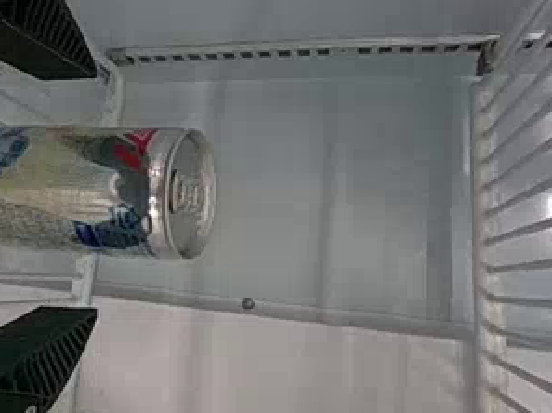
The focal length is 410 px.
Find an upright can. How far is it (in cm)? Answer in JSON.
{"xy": [65, 188], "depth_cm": 14.6}
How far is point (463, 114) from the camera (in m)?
0.290
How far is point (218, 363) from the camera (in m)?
0.282
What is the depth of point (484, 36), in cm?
25.3
